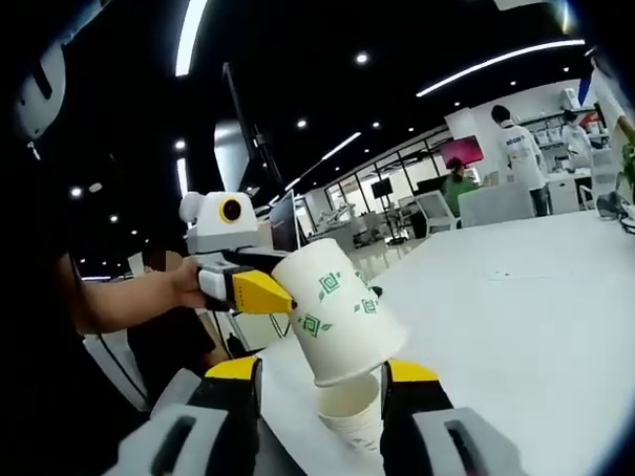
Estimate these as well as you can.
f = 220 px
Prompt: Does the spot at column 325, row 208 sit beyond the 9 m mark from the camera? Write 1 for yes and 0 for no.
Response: 0

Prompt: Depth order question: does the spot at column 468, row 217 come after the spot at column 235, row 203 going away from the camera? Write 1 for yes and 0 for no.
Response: 1

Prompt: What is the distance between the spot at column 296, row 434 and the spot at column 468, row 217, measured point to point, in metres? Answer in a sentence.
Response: The distance is about 1.20 m.

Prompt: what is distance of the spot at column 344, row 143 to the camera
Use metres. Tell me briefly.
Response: Roughly 4.49 m from the viewpoint.

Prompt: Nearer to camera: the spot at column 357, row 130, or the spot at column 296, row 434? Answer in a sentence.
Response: The spot at column 296, row 434 is the nearer one.

